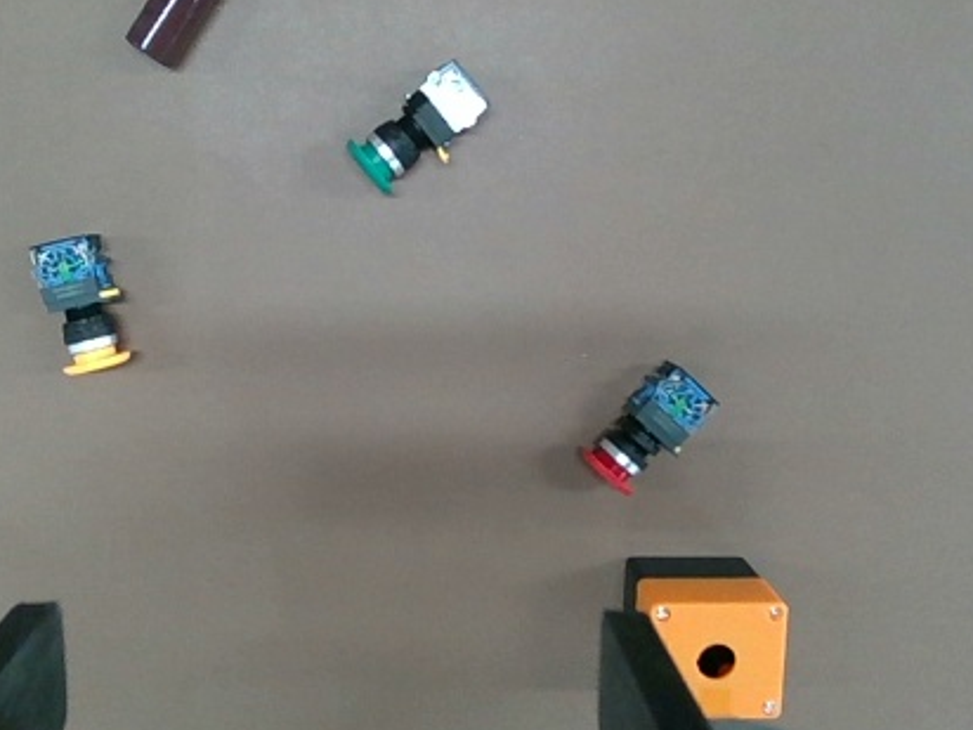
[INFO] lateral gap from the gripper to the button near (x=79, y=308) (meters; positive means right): -0.17
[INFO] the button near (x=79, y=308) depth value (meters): 0.53
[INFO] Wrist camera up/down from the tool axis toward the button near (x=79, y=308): up
